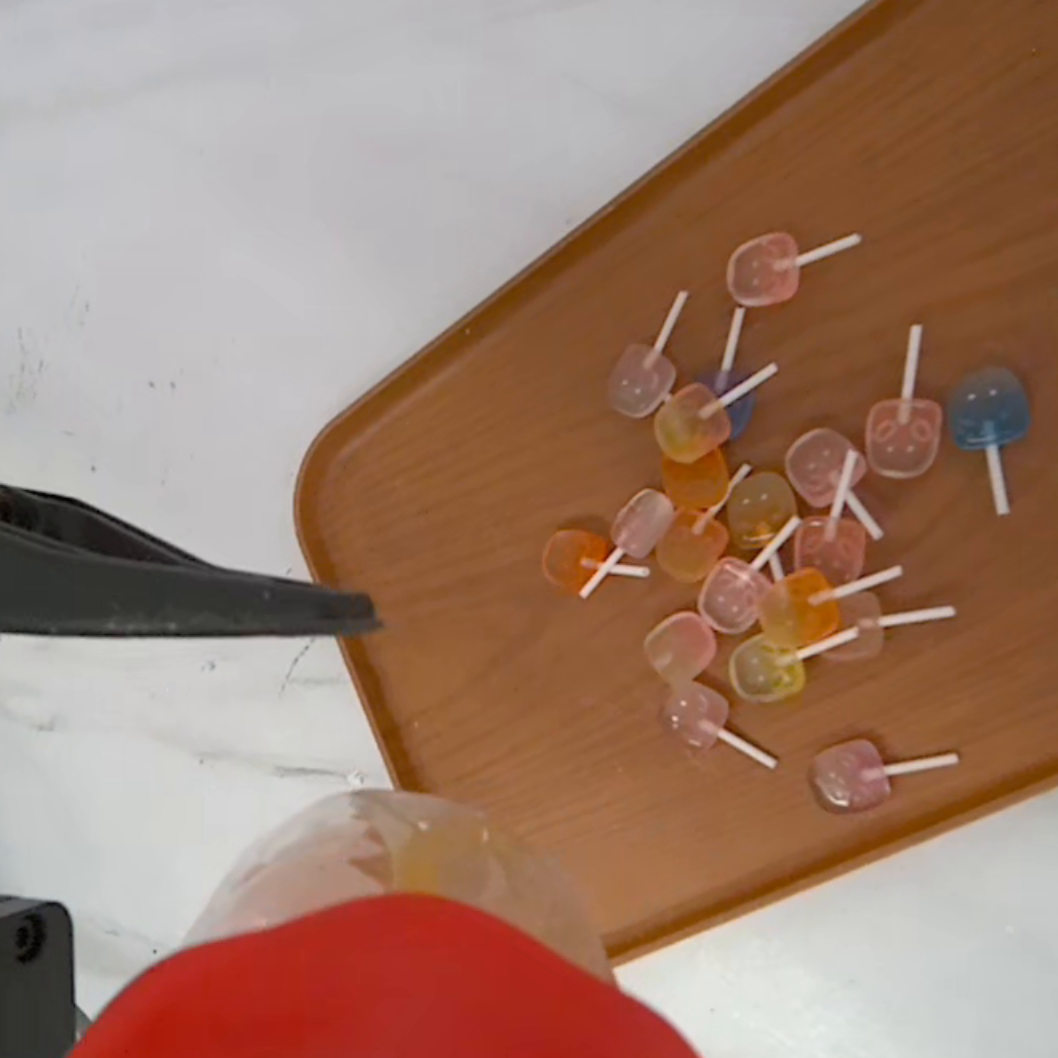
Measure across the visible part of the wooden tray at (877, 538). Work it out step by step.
Actual span: about 22.6 cm
Edges: (631, 188), (1051, 787)
Span in the image = sqrt((1051 - 631)^2 + (787 - 188)^2) = 732 px
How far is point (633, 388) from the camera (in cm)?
37.3
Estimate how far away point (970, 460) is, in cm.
32.3
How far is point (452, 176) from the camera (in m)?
0.419
